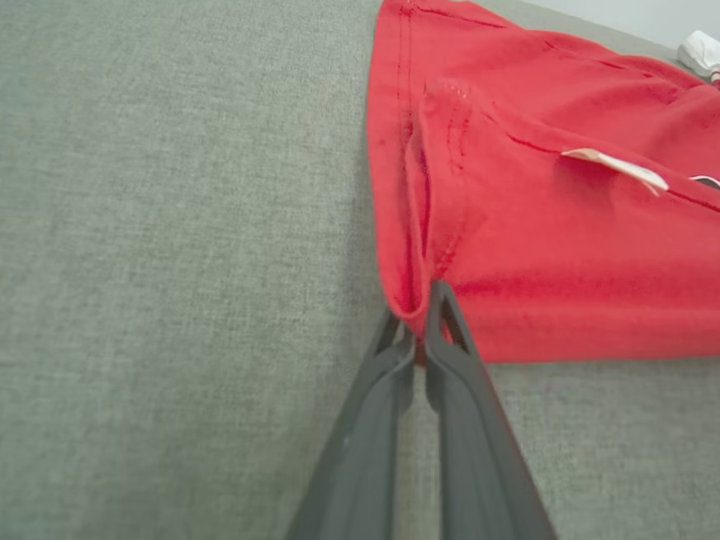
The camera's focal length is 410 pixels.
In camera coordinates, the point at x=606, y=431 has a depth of 0.11 metres.
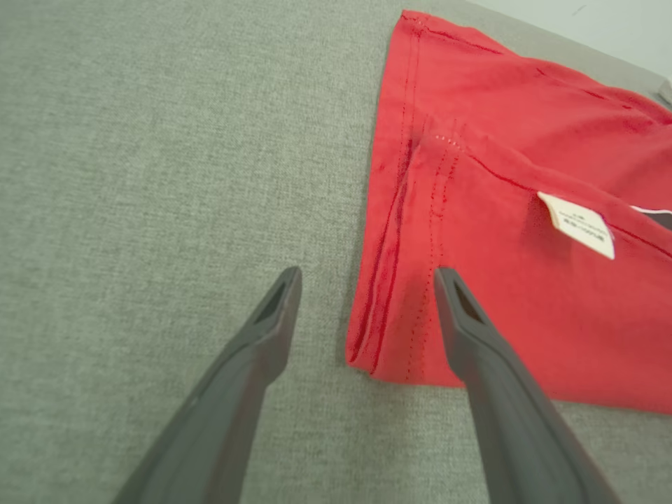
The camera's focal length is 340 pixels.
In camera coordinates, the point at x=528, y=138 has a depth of 0.16 metres.
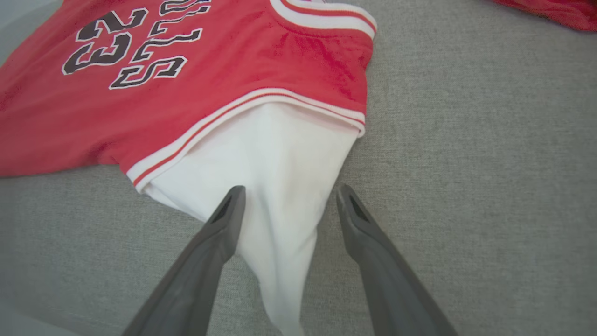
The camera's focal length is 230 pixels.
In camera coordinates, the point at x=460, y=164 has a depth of 0.12 metres.
